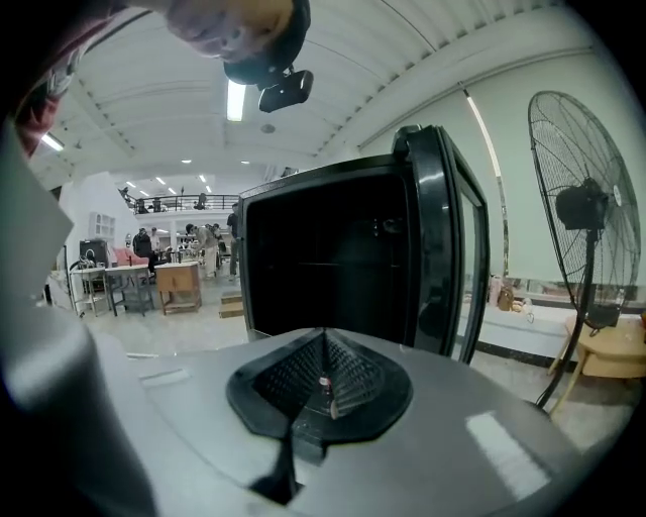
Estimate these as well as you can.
Operator: What distance separates the spot at (416, 206) from the camera?
Robot: 0.18 meters.
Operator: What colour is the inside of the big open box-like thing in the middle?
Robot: Its inside is black.
Operator: is the spot at (221, 284) closer than 1 meter to the camera
True or false?
Robot: False.
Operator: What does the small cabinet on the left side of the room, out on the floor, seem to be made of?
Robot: It seems to be made of wood.
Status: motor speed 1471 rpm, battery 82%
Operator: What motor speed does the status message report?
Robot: 1471 rpm
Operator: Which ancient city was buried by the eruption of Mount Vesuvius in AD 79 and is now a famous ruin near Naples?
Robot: Pompeii was buried by that eruption.
Operator: Which object has the greater depth, the spot at (212, 233) or the spot at (444, 243)?
Robot: The spot at (212, 233).
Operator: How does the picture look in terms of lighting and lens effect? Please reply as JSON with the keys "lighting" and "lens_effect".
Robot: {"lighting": "bright indoor lighting", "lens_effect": "wide fisheye view with dark corners"}
